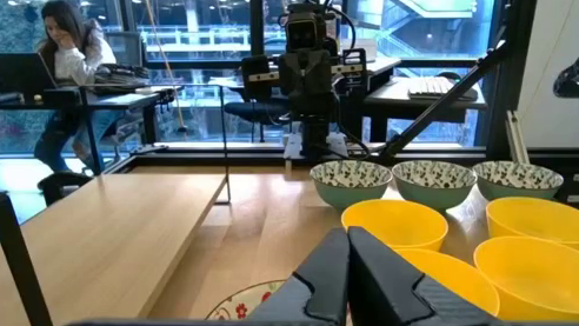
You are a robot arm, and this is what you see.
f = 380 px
Is it the spot at <233, 160> or the spot at <118, 233> that's closer to the camera? Format: JSON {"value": "spot at <118, 233>"}
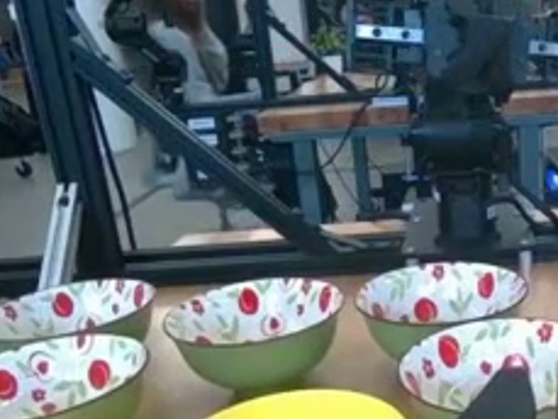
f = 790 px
Is it the spot at <105, 244> or the spot at <464, 378> that's closer to the camera? Format: JSON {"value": "spot at <464, 378>"}
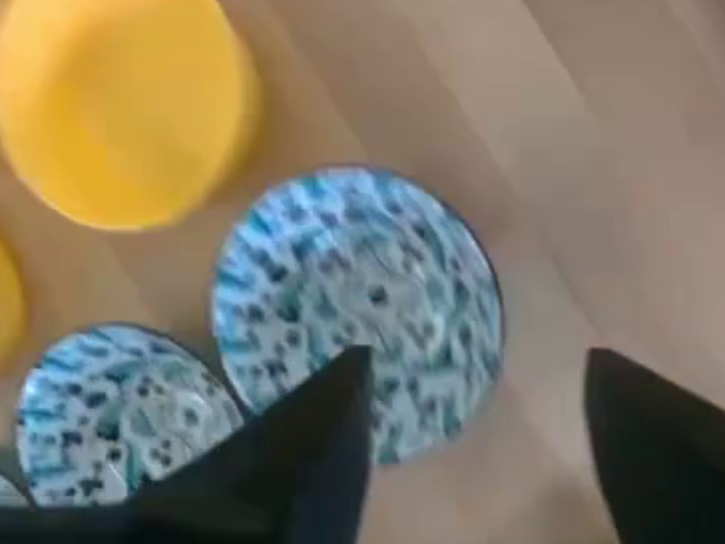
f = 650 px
Is it the spot at <289, 236> or the spot at <62, 244> that's closer to the camera? Format: JSON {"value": "spot at <289, 236>"}
